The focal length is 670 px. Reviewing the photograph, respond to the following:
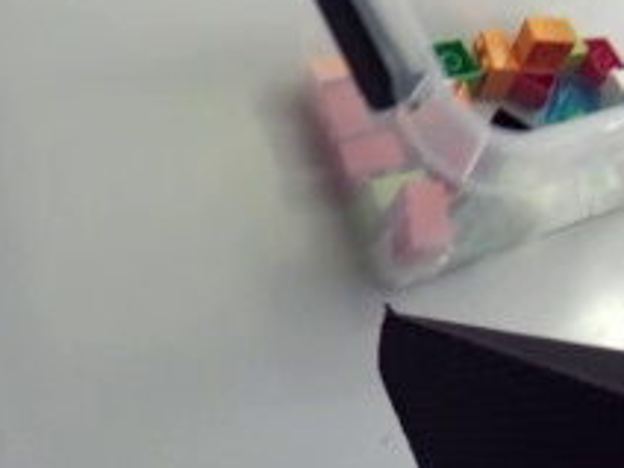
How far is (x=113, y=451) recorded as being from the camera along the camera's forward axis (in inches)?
11.90

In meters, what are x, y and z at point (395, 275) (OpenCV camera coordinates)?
(0.043, 0.021, 0.341)

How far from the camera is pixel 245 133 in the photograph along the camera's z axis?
1.276 ft

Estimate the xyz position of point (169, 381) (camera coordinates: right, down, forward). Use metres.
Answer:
(-0.069, 0.074, 0.321)

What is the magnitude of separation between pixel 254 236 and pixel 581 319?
0.642ft

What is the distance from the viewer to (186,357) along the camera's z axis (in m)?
0.328

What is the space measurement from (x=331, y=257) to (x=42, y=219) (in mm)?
160

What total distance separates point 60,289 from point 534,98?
0.312 meters

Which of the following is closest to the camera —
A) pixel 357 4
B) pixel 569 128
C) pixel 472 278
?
pixel 569 128

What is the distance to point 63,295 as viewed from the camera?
1.085 feet

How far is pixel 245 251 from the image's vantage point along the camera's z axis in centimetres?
35.7

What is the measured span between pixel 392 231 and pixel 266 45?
0.169m

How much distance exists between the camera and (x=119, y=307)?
333 millimetres

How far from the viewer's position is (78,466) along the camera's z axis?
0.296 m

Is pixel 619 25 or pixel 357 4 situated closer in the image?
pixel 357 4

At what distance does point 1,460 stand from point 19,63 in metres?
0.249

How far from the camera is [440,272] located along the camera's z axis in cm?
35.8

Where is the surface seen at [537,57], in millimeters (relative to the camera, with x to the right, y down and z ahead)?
(144, -104, 391)

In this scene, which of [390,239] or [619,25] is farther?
[619,25]

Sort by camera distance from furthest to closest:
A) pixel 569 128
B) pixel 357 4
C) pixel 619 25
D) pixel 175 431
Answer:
pixel 619 25, pixel 175 431, pixel 357 4, pixel 569 128

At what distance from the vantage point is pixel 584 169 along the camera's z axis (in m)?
0.205

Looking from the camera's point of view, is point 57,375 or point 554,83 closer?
point 57,375
